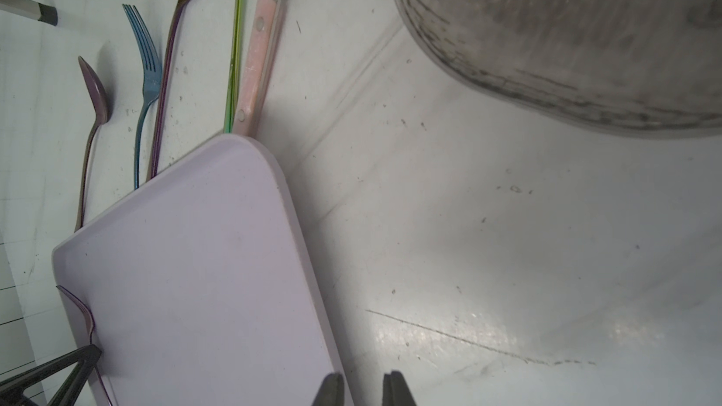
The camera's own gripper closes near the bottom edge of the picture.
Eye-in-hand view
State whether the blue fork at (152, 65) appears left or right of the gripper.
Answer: left
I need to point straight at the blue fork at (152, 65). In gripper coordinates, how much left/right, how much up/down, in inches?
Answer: left by 6.4 inches; up by 3.4 inches
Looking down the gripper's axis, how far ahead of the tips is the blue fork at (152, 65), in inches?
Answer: 7.1 inches
